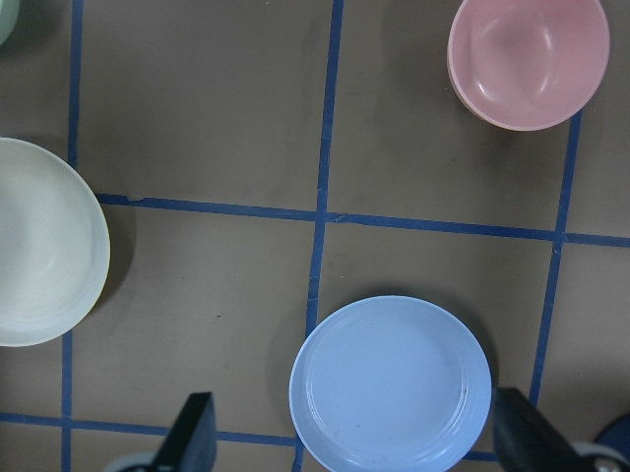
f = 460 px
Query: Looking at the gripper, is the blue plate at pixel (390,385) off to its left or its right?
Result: right
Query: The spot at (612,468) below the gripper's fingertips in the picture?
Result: yes
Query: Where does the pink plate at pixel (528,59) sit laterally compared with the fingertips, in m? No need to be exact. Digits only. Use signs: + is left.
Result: -0.18
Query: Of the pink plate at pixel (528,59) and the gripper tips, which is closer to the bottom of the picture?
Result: the gripper tips
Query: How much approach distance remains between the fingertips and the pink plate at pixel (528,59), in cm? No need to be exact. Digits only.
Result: 29
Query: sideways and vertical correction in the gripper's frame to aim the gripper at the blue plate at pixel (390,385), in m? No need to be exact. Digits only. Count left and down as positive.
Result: (-0.06, 0.13)
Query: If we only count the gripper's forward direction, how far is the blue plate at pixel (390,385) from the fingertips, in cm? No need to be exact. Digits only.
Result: 30
